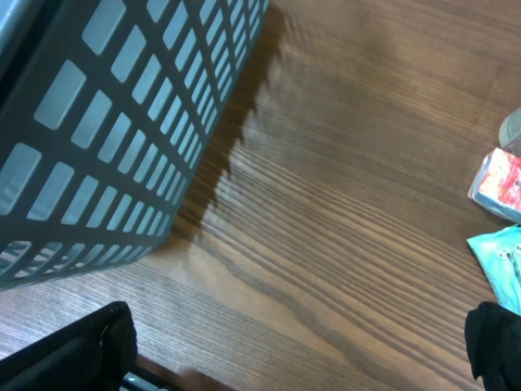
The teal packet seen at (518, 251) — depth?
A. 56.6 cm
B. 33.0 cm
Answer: B.
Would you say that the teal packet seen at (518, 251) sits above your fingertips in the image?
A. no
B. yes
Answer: B.
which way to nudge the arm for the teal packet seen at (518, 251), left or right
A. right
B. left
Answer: A.
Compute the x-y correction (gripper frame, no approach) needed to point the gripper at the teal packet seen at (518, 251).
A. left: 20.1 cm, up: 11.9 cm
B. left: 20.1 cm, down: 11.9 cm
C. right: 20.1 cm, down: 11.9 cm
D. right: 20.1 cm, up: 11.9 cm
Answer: C.
